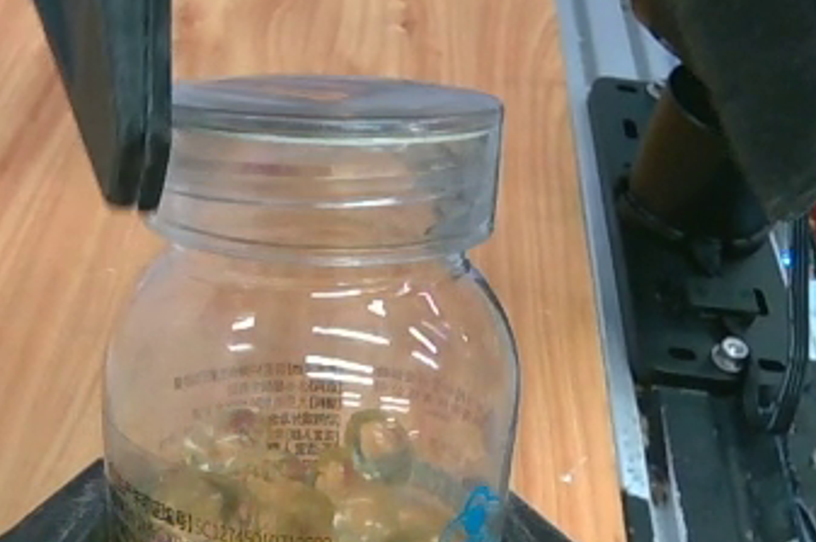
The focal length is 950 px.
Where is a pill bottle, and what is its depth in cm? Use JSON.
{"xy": [313, 352], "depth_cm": 9.3}
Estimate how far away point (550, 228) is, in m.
0.42
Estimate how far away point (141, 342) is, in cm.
10.0
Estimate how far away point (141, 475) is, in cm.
10.2
